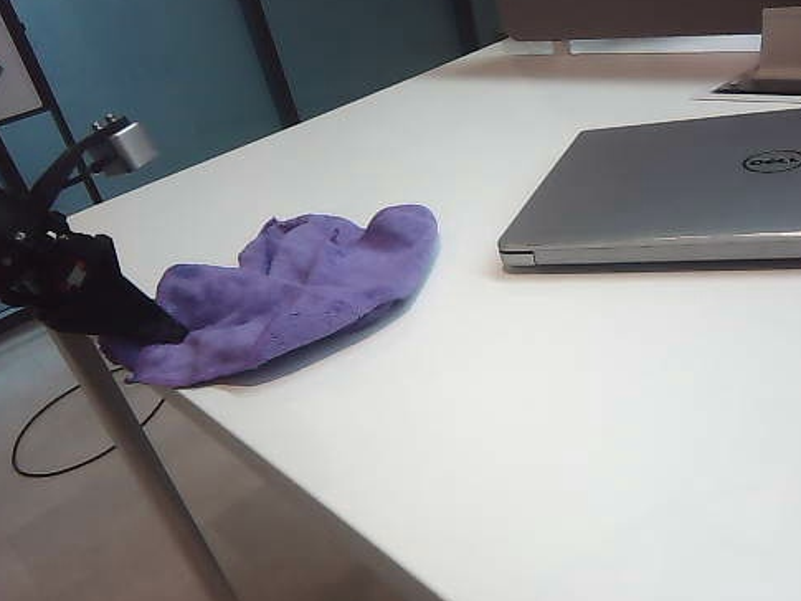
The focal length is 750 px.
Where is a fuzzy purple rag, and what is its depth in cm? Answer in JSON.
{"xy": [314, 274], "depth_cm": 52.0}
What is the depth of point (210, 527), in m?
1.491
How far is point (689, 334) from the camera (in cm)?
38.9
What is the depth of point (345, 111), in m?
1.012
